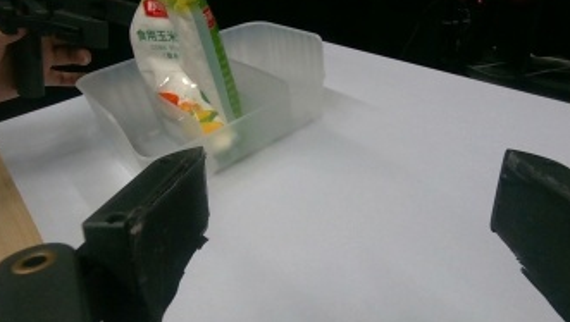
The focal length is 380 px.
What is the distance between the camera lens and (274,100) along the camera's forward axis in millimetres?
383

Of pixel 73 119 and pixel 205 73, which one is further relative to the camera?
pixel 73 119

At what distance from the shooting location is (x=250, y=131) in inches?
14.97

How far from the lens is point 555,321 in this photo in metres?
0.219

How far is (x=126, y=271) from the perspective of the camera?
0.223ft

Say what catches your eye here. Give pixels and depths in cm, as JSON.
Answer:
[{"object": "bag", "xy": [176, 50], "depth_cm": 37.4}]

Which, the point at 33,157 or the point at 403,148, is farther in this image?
the point at 33,157

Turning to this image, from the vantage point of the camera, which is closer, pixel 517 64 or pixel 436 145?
pixel 436 145

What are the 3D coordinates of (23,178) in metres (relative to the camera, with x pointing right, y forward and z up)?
(-0.281, 0.424, -0.018)

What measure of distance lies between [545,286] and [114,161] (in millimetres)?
431

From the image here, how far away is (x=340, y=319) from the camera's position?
24.2cm

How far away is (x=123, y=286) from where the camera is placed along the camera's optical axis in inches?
2.73

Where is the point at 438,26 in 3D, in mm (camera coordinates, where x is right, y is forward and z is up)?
(661, 1552, 580)

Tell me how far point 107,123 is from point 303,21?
128.0cm

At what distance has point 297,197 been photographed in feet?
1.126

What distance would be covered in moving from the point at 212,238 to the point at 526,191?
0.267 metres

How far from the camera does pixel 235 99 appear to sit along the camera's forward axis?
0.387m

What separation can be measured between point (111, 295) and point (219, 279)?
220mm
